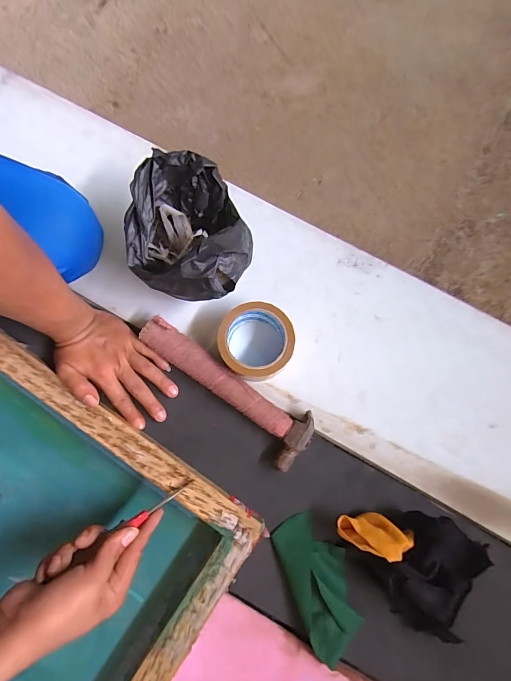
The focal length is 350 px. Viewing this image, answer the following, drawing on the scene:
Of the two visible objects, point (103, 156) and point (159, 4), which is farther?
point (159, 4)

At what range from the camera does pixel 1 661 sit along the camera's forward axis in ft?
0.91

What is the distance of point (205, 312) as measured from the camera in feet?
1.67

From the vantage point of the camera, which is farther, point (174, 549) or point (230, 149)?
point (230, 149)

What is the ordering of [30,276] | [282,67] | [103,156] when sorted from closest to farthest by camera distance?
[30,276] < [103,156] < [282,67]

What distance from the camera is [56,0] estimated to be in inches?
25.71

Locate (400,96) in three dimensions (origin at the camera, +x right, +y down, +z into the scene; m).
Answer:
(0.257, -0.434, 0.613)

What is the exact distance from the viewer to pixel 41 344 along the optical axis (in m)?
0.49

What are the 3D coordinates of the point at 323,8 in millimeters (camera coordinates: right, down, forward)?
(129, -630, 655)

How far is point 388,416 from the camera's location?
1.543 ft

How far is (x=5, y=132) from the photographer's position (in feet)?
1.87

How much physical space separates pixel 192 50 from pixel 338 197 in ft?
1.29

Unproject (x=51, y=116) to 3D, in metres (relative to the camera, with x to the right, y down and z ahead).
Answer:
(-0.338, -0.371, 0.572)

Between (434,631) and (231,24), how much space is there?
101.0 cm

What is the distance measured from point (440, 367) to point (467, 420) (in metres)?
0.08

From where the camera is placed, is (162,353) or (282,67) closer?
(162,353)

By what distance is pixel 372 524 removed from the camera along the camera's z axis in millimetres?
415

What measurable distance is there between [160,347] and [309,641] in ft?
1.28

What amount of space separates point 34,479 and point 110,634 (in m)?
0.21

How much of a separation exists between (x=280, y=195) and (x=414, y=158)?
23.8 cm

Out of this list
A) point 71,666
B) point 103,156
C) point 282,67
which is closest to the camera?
point 71,666

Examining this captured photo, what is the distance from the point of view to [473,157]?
0.58m

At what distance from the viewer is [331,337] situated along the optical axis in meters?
0.50
